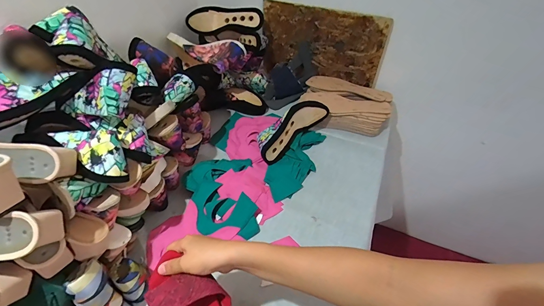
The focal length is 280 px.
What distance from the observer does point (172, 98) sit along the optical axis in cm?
64.5

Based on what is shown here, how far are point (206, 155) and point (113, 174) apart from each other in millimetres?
358

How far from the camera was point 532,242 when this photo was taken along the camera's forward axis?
115.1 centimetres

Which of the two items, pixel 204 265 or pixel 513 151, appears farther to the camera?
pixel 513 151

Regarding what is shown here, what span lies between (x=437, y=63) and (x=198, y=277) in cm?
67.0

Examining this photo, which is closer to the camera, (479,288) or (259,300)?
(479,288)

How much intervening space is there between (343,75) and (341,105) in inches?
5.83

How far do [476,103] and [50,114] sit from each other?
997 mm

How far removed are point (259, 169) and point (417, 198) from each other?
80.7 cm

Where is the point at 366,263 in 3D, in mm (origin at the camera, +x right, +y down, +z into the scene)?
(113, 132, 341)

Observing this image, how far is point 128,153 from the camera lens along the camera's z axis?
20.45 inches

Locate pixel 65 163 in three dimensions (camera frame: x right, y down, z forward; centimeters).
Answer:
(-33.4, 1.7, 45.8)

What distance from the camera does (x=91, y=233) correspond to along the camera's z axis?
463 millimetres

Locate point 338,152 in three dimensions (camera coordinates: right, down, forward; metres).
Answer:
(0.183, -0.002, 0.784)

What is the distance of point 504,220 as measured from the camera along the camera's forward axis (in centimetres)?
112.8

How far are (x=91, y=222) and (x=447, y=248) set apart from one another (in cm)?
149.0

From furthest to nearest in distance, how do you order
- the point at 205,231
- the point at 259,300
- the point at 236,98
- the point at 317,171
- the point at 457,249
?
the point at 457,249 > the point at 236,98 > the point at 317,171 > the point at 205,231 > the point at 259,300

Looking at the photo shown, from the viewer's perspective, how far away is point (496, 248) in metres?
1.24

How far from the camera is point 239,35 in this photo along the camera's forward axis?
92.8cm

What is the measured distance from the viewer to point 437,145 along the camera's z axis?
0.98 metres

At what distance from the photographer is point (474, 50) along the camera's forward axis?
22.44 inches

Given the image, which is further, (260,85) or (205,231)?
(260,85)

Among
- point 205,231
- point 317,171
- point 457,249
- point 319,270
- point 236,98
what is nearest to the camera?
point 319,270
